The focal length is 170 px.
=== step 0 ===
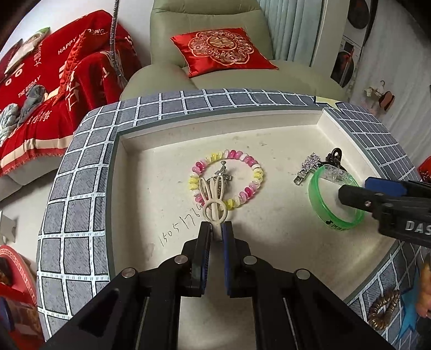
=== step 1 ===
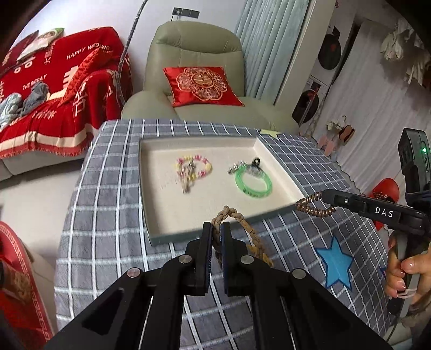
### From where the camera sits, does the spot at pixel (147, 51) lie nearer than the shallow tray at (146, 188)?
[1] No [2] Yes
1

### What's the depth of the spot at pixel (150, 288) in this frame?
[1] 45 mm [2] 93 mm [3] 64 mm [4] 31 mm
3

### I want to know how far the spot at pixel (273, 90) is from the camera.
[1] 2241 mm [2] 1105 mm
2

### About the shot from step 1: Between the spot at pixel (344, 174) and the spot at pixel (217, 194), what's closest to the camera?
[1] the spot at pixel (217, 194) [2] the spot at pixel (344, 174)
1

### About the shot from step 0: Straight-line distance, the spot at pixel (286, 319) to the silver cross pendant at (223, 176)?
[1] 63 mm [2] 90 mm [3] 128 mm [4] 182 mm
3

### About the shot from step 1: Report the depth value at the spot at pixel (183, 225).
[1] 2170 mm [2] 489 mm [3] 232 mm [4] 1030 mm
3

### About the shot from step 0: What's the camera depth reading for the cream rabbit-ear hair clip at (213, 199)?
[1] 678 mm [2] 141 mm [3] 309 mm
2

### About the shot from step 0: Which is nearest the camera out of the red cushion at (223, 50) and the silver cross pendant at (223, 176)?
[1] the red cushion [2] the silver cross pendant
2

